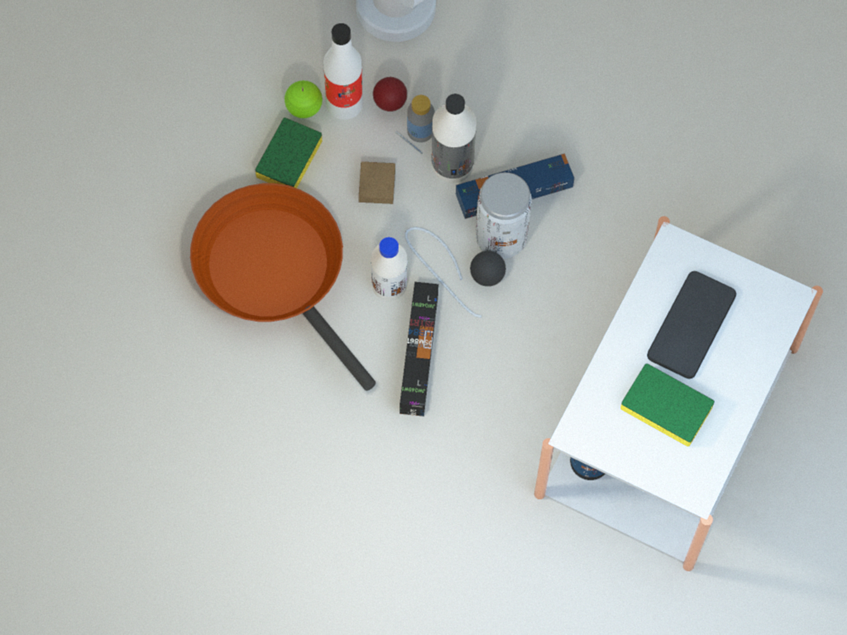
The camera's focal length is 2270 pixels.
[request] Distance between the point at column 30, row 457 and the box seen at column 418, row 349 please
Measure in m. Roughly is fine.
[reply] 0.6
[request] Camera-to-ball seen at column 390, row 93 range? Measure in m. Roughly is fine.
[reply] 3.7
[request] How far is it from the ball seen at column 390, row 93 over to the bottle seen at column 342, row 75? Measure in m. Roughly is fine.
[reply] 0.1
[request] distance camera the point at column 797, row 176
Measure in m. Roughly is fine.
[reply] 3.7
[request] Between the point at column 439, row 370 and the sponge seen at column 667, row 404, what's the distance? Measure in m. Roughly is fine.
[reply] 0.4
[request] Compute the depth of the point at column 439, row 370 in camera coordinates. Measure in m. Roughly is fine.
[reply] 3.5
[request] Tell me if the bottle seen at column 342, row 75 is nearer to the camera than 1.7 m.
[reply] Nope.
